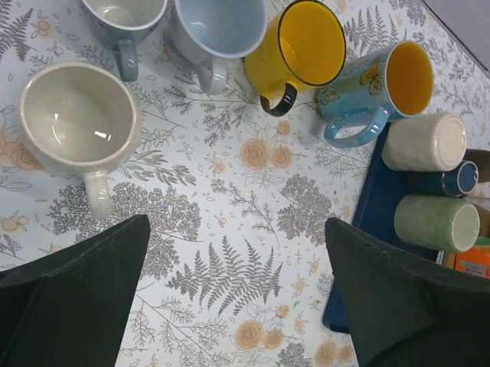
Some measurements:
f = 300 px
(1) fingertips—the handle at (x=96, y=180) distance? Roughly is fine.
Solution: About 14 cm straight-line.
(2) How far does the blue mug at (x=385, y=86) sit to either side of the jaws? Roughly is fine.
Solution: About 15 cm to the right.
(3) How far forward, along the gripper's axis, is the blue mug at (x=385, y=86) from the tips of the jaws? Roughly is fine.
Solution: Around 20 cm forward.
